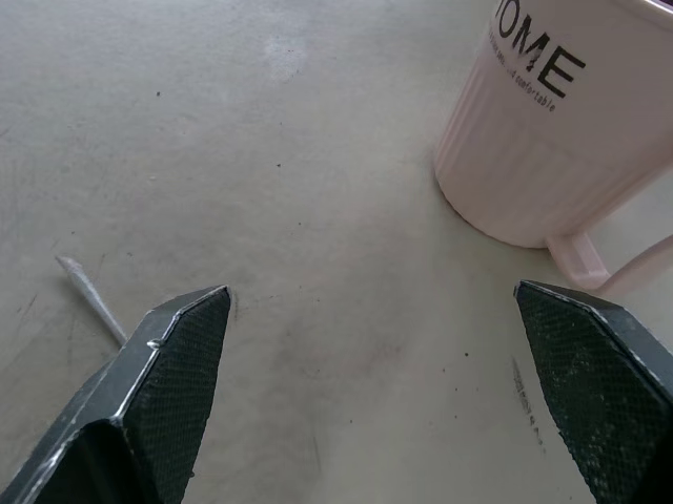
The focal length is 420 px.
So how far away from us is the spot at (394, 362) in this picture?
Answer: Around 5.2 in
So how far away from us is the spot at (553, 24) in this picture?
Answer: Around 4.1 in
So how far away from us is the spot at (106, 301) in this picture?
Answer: Around 5.1 in
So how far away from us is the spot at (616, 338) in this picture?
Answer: Around 2.6 in
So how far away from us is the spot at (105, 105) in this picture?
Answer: Around 6.7 in
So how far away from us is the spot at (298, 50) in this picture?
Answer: Around 8.1 in
